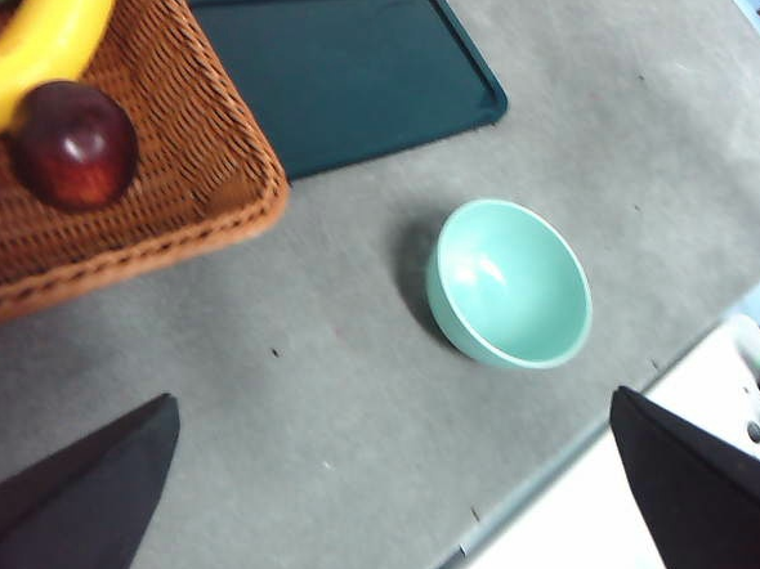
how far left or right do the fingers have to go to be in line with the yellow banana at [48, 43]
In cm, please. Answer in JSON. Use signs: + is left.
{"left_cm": 18.8}
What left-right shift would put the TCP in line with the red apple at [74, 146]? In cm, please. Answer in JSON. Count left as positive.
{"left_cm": 15.8}
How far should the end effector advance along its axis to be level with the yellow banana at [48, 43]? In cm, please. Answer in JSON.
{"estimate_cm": 23.2}
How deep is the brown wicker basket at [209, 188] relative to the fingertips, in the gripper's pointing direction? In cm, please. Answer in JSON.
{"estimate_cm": 24.7}
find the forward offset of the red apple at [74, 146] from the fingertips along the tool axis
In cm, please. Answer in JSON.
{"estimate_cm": 18.3}
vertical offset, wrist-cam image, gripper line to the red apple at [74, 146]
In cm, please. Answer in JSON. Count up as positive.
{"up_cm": 2.6}
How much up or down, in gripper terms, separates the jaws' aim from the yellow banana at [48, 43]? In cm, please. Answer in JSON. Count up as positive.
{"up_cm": 7.3}
